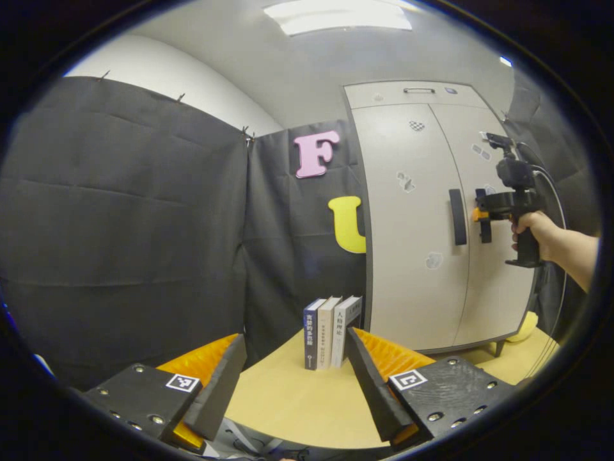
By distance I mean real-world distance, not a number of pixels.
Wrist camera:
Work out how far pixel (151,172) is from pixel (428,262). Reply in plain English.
The vector from pixel (151,172) to pixel (428,262) has a length of 1101 mm.
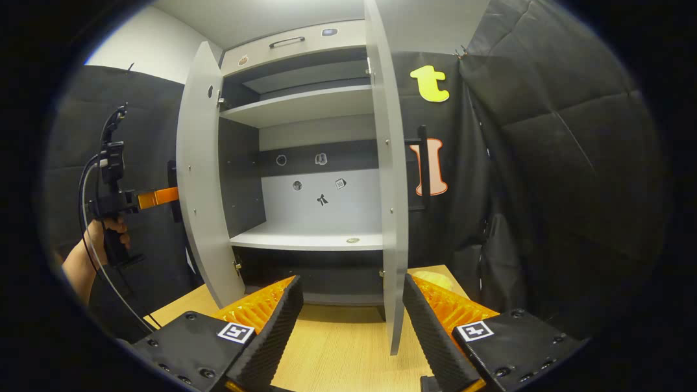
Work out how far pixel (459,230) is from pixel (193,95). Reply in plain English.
The vector from pixel (459,230) to pixel (193,95) has a length of 1287 mm.
